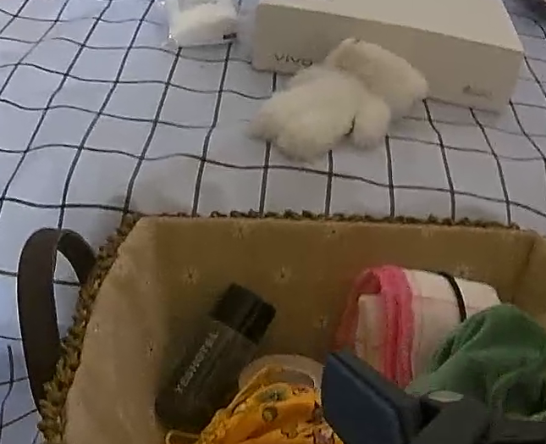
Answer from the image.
Prompt: Can you tell me which is farther away, the yellow flowered cloth @ 267,438 or the fluffy white toy @ 335,99?
Response: the fluffy white toy

Prompt: Find the depth of the pink-edged towel roll @ 394,311.
Response: around 26.4 cm

Prompt: What is the direct line distance between pixel 477,357 and the yellow flowered cloth @ 267,438?
Response: around 8.0 cm

Prompt: Give the range difference of the black bottle @ 217,353 relative to the green sock @ 496,357.
Response: around 6.1 cm

Prompt: If I'm looking through this camera, how far away is the white box @ 390,27?
Response: around 36.9 cm

